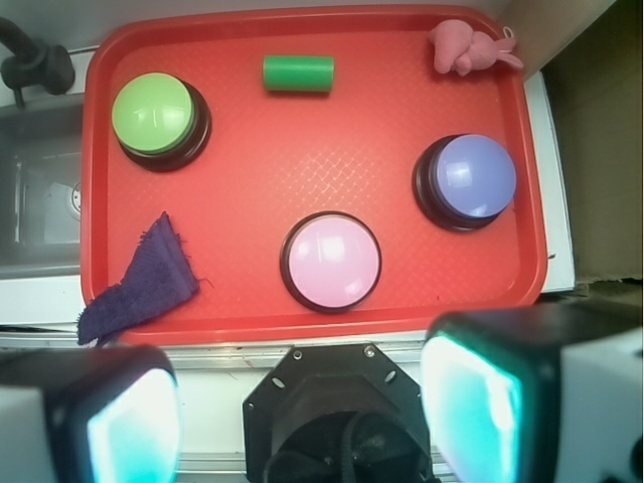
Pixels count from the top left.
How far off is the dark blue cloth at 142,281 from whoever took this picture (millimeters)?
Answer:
around 283 millimeters
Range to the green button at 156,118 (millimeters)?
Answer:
around 274 millimeters
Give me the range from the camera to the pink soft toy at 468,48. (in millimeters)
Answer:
around 283 millimeters
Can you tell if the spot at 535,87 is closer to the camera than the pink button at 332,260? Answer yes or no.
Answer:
no
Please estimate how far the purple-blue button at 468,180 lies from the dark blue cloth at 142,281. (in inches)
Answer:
around 11.4 inches
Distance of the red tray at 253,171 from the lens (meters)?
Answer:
around 0.301 meters
